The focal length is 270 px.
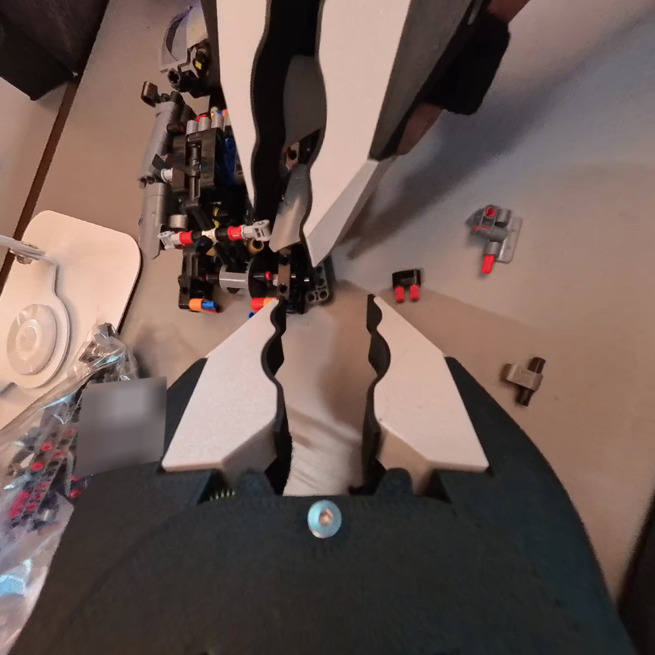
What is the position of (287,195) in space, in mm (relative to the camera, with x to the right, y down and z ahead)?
(-20, -65, 135)

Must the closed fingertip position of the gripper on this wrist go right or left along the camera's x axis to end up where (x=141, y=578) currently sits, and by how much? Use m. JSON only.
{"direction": "left", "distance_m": 0.029}

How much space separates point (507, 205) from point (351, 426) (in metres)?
0.148

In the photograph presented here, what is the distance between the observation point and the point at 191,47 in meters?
0.163

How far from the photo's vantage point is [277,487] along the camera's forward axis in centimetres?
16.6

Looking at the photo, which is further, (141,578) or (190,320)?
(190,320)

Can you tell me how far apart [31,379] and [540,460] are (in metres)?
0.353

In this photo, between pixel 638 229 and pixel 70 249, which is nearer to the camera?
pixel 638 229

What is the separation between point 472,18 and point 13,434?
0.309 metres

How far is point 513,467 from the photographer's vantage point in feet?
0.200

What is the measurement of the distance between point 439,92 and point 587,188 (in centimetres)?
10.7

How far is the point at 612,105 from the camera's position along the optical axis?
0.138 meters

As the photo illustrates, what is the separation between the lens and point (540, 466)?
6.1 centimetres

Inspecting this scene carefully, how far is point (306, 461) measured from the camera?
0.540 ft

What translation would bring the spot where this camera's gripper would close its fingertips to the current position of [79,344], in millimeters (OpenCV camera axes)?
(-209, 30, 79)

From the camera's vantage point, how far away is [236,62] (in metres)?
0.098

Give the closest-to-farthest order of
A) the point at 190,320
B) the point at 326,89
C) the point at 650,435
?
1. the point at 326,89
2. the point at 650,435
3. the point at 190,320

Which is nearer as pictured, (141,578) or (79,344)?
(141,578)

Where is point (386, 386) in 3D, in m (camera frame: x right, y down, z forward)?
(0.017, 0.017, 0.081)

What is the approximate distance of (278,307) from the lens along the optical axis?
0.400ft

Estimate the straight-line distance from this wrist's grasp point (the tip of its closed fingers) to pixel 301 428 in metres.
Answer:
0.081

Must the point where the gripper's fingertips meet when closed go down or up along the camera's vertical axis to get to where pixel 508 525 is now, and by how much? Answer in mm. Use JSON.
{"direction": "down", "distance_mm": 53}

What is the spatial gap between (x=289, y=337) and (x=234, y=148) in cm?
10.9

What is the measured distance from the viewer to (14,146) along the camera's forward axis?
31.0 centimetres

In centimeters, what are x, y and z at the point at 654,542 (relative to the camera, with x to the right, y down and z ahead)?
(13.1, 8.6, 11.0)

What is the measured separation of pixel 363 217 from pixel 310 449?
0.145m

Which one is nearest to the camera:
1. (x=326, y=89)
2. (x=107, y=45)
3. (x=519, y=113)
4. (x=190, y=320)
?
(x=326, y=89)
